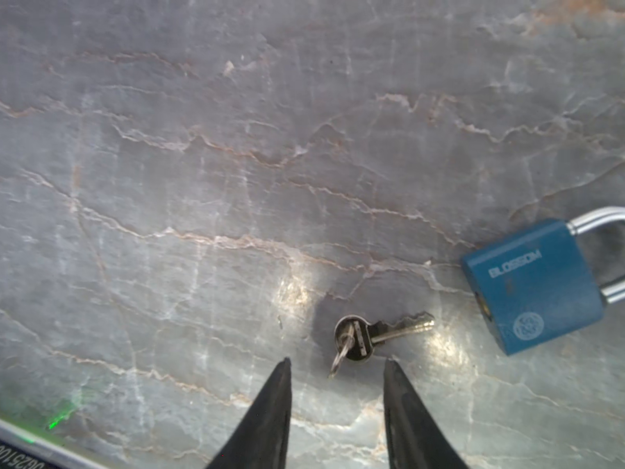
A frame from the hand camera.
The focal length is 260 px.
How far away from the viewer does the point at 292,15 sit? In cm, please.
10.3cm
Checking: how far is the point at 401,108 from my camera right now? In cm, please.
9.9cm
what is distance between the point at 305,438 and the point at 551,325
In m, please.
0.112m
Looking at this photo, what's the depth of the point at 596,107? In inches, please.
3.3in
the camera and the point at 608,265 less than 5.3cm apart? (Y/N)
N
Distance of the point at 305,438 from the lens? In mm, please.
127mm
